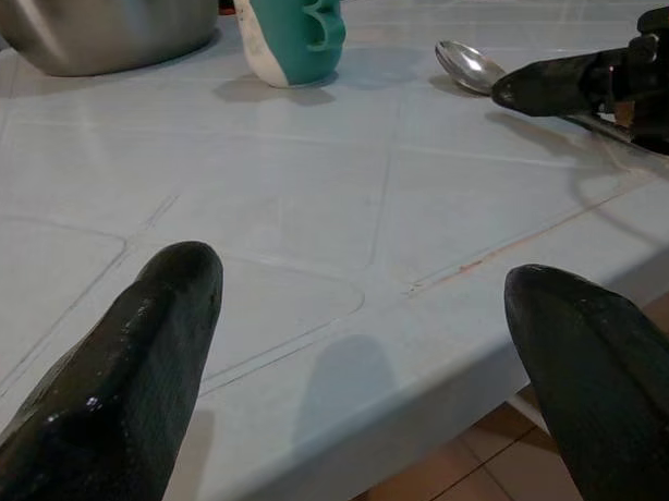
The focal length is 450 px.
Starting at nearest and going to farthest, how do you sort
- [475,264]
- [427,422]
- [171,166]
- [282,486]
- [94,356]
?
[94,356] → [282,486] → [427,422] → [475,264] → [171,166]

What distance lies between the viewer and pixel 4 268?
0.192 meters

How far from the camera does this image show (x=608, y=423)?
0.216ft

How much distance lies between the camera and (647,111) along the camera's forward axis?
210 mm

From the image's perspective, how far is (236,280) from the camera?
0.171m

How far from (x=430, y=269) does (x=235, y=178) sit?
0.405 ft

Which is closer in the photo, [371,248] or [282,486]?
[282,486]

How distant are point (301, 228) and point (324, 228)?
0.010 meters

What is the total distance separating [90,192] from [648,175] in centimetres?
28.4

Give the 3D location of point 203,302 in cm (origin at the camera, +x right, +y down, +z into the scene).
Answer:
(-2.6, 1.0, 8.9)

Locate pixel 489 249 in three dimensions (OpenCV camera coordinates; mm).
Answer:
(61, 0, 173)

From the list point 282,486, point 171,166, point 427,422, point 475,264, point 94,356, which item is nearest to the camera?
point 94,356

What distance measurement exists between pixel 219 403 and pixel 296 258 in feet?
0.222

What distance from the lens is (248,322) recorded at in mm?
153

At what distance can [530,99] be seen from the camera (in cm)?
24.7

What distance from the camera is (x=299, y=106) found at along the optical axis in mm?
315

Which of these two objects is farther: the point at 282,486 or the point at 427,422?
the point at 427,422

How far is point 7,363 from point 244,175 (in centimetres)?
13.5

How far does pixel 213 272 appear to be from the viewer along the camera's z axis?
9.7 cm

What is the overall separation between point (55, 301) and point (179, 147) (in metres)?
0.137

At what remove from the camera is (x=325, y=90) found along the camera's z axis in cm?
33.7

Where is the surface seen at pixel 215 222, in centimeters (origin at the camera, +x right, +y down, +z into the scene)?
(-5.5, -1.3, 20.4)
